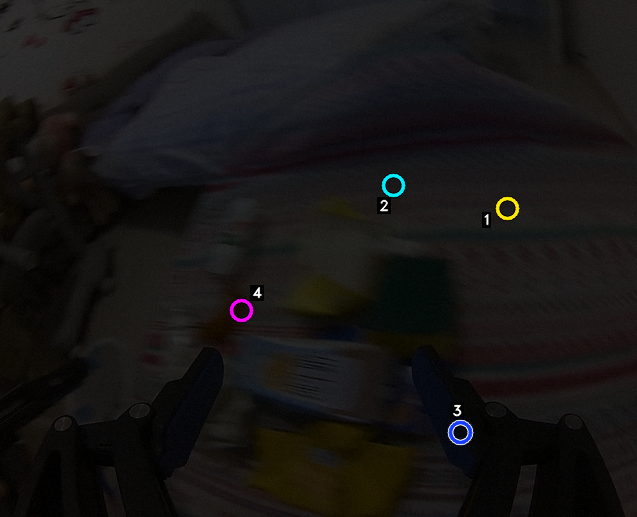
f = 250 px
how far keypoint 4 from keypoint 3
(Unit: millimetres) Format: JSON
{"value_mm": 241}
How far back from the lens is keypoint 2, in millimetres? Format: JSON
{"value_mm": 277}
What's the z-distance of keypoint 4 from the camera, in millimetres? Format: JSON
{"value_mm": 270}
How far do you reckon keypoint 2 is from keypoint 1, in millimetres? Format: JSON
{"value_mm": 125}
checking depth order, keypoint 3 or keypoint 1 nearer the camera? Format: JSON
{"value": "keypoint 3"}
